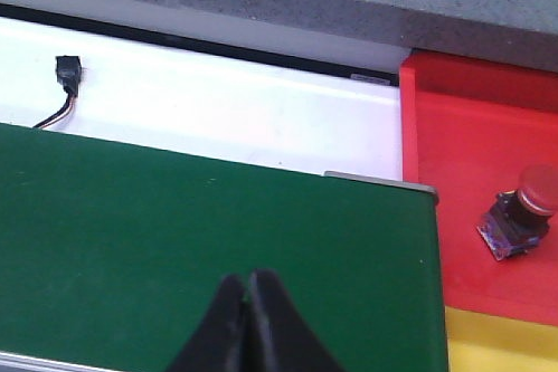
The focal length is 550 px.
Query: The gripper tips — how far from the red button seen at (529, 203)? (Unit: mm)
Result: 321 mm
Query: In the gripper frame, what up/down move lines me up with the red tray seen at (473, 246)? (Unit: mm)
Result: down: 139 mm
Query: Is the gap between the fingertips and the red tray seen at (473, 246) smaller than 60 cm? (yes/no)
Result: yes
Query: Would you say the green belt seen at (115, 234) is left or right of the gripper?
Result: left
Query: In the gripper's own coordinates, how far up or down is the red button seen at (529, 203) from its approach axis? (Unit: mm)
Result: down: 85 mm
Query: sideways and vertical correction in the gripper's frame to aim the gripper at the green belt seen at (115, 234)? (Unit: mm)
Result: left: 83 mm; down: 86 mm
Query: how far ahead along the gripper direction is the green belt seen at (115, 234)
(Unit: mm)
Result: 201 mm
